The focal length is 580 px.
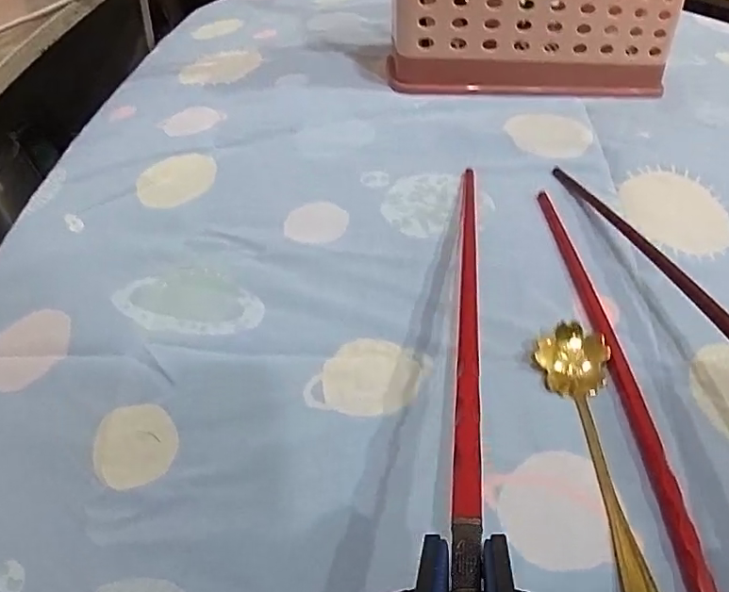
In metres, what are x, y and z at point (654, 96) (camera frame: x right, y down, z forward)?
(0.189, -0.145, 0.346)

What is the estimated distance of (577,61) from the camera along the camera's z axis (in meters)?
0.33

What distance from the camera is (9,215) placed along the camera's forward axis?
0.50 metres

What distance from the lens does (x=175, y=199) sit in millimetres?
288

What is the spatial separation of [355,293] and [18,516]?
0.16 m

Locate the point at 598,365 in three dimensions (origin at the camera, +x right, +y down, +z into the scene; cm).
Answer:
(8.4, 2.4, 19.7)

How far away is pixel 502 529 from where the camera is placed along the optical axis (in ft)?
0.54

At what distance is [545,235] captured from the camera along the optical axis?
252 millimetres

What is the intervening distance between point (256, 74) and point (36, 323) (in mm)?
229

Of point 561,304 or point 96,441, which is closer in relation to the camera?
point 96,441

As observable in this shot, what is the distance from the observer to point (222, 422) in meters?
0.20

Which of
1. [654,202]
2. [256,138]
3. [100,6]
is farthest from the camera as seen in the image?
[100,6]

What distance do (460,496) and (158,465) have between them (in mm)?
112

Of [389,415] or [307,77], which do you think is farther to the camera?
[307,77]

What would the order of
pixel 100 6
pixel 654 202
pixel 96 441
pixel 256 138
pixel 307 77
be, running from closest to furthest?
pixel 96 441, pixel 654 202, pixel 256 138, pixel 307 77, pixel 100 6

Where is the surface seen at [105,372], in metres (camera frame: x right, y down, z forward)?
(-0.105, 0.026, 0.216)

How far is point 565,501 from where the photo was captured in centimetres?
16.8

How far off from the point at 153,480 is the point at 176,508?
15 mm

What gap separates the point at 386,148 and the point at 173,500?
0.675 feet

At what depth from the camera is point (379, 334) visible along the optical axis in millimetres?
219

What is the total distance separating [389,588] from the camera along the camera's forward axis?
154 mm

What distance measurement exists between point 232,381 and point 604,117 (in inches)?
10.48

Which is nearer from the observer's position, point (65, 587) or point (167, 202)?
point (65, 587)
